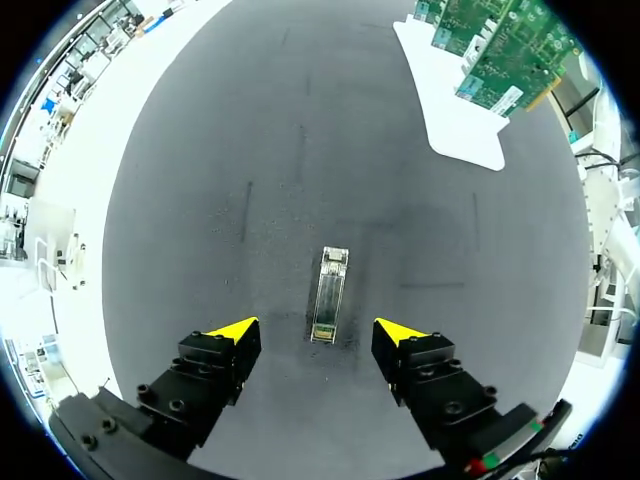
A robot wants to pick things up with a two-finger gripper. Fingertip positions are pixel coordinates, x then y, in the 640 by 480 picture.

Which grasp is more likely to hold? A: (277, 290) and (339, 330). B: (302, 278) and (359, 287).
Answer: B

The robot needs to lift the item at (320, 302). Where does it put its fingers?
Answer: [[290, 279], [369, 291]]

